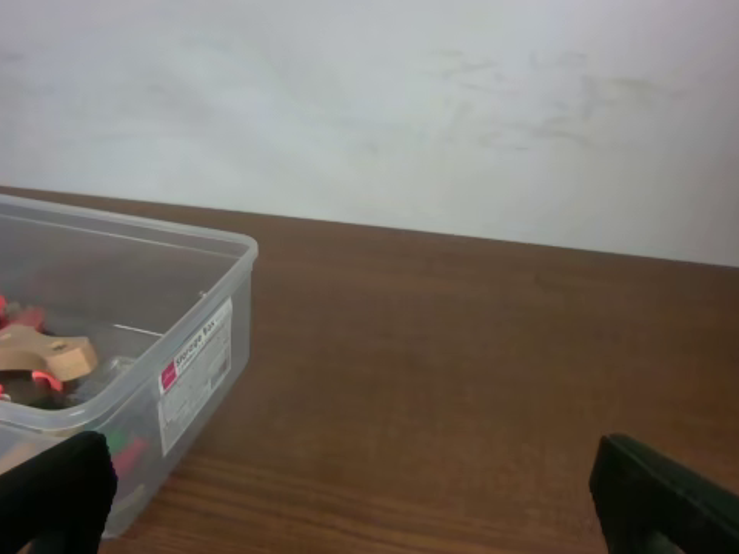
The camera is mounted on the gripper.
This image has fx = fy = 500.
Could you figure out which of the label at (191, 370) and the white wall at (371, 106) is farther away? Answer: That's the white wall.
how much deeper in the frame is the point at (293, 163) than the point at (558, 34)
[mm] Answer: That's about 103 millimeters.
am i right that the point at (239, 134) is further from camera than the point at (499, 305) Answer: Yes
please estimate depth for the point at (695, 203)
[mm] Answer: Around 566 millimeters.
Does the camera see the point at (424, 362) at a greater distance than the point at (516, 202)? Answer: No
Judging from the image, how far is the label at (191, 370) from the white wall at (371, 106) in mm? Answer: Close to 386 millimeters.
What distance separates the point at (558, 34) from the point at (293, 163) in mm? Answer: It's about 318 millimeters.
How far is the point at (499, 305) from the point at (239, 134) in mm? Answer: I'd say 363 millimeters.
